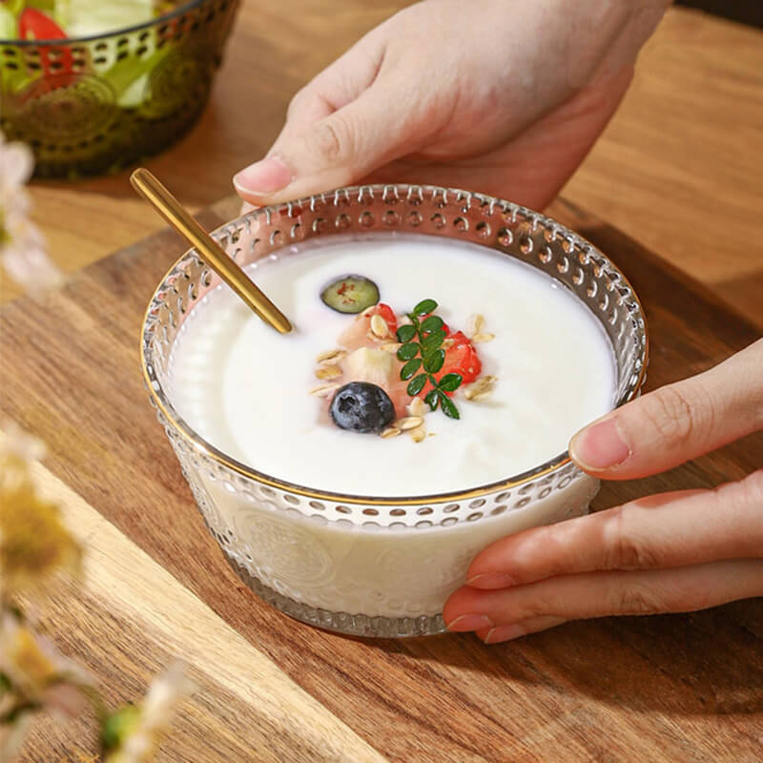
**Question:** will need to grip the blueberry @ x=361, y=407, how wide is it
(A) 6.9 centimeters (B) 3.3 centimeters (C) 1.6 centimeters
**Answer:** C

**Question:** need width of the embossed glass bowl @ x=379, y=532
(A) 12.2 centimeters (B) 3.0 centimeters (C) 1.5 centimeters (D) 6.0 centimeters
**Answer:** A

